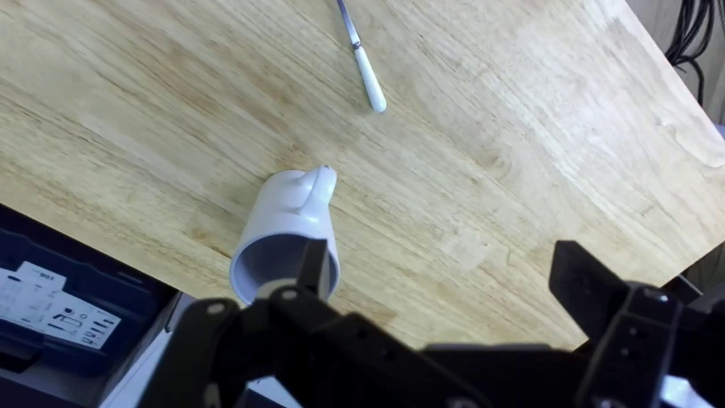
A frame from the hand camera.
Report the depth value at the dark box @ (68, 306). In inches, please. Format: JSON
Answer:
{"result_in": 28.8}
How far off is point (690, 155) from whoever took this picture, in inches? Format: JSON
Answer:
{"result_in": 18.2}
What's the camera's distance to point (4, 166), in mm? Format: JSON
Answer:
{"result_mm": 387}
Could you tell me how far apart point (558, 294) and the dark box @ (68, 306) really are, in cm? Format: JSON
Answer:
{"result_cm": 84.0}
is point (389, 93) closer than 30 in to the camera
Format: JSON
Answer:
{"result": true}
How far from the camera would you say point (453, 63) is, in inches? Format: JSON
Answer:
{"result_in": 15.1}
